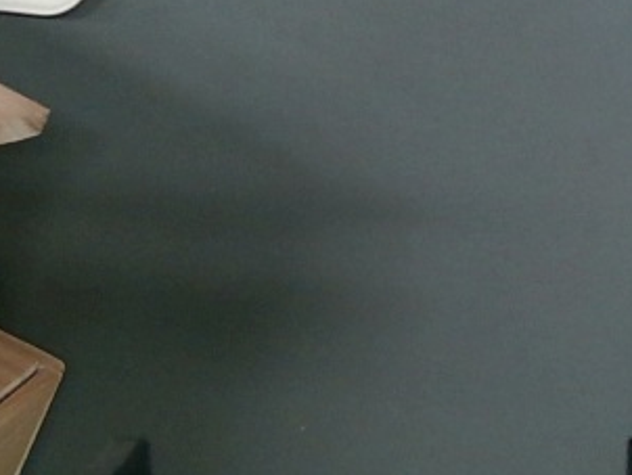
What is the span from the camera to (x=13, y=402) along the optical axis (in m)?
0.61

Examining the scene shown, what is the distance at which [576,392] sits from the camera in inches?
23.99

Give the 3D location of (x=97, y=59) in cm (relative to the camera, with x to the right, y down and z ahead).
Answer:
(-15.3, -12.7, 59.1)

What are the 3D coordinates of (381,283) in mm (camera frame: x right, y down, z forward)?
(50, 34, 608)

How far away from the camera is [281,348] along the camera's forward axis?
25.11 inches

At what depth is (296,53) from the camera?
566 mm

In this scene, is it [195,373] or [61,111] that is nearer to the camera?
[61,111]

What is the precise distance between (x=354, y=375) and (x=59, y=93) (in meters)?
0.30

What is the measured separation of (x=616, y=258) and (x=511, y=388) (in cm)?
13.0

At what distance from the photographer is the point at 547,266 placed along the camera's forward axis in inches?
22.94

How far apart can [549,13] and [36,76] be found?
36.7 cm

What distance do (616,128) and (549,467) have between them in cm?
27.5

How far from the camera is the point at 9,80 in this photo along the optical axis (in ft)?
1.99

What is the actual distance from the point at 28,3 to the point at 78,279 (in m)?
0.21

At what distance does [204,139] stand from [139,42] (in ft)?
0.27

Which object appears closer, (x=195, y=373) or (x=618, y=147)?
(x=618, y=147)

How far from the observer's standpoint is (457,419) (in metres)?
0.63

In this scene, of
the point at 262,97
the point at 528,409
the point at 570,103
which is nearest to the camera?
the point at 570,103

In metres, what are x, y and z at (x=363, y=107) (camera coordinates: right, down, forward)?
(0.034, -0.092, 0.570)

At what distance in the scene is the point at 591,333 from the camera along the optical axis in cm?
59.3

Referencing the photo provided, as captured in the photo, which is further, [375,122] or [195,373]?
[195,373]

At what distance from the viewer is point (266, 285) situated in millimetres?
624

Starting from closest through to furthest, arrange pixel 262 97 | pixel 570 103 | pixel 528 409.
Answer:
pixel 570 103
pixel 262 97
pixel 528 409
